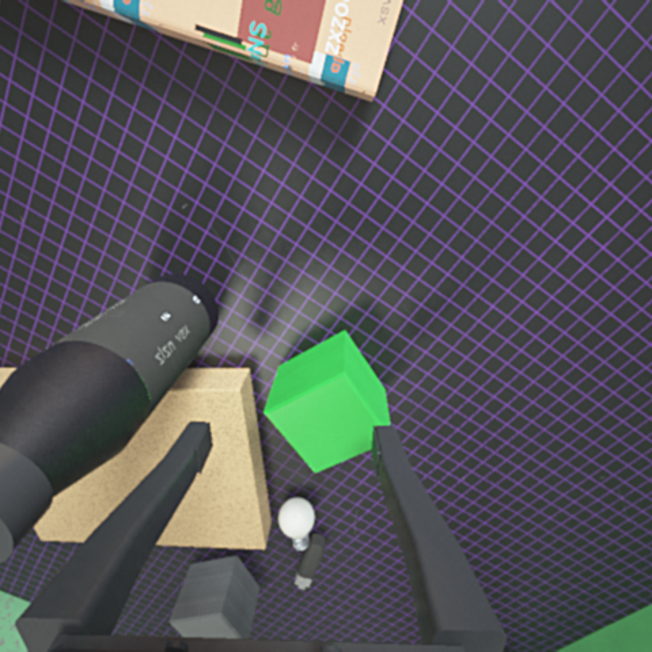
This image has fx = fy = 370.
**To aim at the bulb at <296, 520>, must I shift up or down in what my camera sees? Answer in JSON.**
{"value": "down"}

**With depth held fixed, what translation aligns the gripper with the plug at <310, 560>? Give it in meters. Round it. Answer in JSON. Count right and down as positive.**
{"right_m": 0.00, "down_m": 0.16}

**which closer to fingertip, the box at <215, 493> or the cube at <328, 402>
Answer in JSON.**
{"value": "cube"}

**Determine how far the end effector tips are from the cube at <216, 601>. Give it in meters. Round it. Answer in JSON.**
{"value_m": 0.19}

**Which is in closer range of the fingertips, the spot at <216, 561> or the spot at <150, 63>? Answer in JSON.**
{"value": "spot at <150, 63>"}

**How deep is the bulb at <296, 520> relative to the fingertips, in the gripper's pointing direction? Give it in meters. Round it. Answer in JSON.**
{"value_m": 0.04}

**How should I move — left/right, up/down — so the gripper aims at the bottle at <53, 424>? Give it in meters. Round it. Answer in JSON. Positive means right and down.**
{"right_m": -0.06, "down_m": -0.04}

